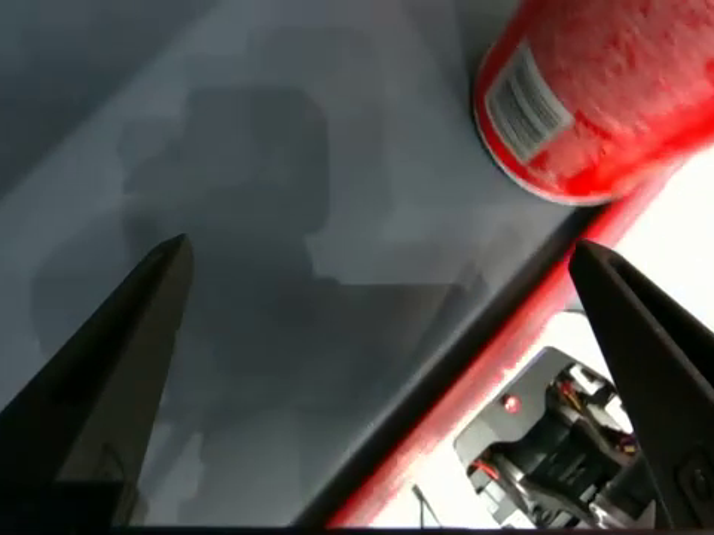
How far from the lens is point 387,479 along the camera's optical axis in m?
0.15

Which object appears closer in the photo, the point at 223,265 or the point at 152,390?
the point at 152,390

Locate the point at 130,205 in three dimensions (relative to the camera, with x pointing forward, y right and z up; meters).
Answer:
(0.162, -0.076, 0.021)

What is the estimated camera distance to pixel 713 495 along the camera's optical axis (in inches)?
2.99

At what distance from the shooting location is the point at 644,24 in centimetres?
10.1

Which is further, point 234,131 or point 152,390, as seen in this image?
point 234,131

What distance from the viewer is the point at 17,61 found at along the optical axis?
16.6cm

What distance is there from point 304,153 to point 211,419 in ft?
0.30

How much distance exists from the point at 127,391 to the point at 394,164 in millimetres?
112

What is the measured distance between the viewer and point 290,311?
6.28 inches

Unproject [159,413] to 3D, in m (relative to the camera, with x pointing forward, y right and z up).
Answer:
(0.153, -0.063, -0.047)

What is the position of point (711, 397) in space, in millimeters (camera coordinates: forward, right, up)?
(78, 57, -21)

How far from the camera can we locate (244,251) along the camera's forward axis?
16.1cm

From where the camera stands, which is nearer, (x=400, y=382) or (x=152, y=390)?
(x=152, y=390)

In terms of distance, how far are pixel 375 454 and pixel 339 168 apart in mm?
95

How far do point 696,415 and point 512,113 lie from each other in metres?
0.10

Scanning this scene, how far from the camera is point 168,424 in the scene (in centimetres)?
15.2

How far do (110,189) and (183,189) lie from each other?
0.97 inches

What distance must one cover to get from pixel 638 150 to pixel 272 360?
0.12m

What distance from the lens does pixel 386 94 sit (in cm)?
17.0

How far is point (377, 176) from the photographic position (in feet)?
0.54
